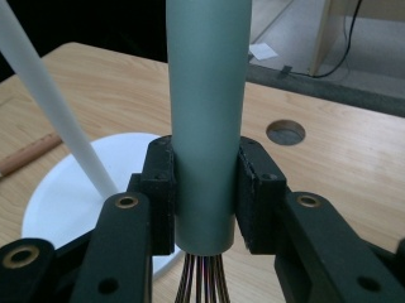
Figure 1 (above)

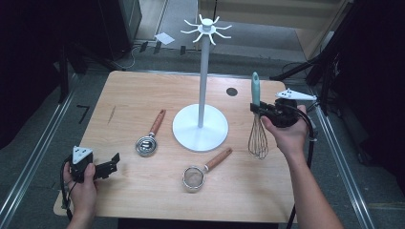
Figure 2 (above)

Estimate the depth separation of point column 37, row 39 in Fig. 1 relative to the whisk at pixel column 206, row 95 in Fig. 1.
around 42.0 inches
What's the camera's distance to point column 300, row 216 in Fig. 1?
around 2.7 inches
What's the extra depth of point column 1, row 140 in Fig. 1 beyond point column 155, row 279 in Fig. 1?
around 6.2 inches
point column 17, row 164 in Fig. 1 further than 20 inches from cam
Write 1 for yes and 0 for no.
0
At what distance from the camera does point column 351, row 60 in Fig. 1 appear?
around 63.5 inches
